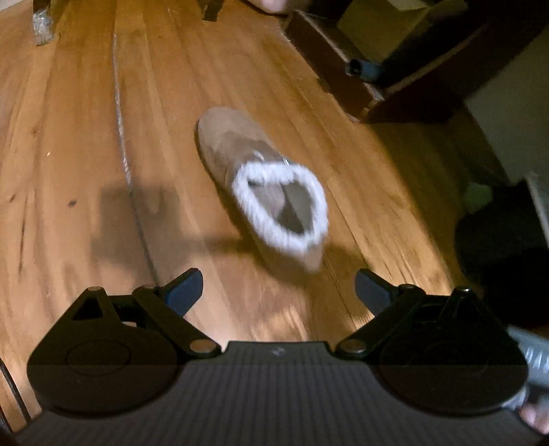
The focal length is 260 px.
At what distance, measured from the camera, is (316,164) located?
399 mm

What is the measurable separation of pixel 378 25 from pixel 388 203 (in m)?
0.42

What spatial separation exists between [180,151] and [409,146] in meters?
0.53

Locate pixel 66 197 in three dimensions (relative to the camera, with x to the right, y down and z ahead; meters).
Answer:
(-0.249, -0.022, 0.223)

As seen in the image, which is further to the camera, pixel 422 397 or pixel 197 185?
pixel 197 185

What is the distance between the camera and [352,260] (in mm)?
356

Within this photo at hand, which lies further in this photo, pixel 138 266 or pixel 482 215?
pixel 482 215

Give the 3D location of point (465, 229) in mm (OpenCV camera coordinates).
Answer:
(426, 31, 467)

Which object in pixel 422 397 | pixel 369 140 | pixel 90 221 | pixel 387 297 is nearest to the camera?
pixel 422 397

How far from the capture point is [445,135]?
2.223 feet

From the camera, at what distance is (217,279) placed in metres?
0.27

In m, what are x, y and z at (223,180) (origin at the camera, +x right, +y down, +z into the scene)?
(-0.061, -0.039, 0.282)

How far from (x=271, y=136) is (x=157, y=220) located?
0.22m

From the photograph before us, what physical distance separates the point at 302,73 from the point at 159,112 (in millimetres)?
334

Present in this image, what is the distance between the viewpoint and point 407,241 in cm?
42.4

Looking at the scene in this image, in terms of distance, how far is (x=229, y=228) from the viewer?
0.984ft

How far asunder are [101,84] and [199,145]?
210mm

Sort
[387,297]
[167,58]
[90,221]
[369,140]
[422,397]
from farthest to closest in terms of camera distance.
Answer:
[369,140] > [167,58] > [90,221] > [387,297] > [422,397]

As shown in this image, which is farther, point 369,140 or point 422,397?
point 369,140

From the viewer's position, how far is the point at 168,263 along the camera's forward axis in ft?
0.83

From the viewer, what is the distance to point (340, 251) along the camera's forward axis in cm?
35.2

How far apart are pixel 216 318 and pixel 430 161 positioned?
632 mm

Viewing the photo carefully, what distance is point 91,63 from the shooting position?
0.30 m
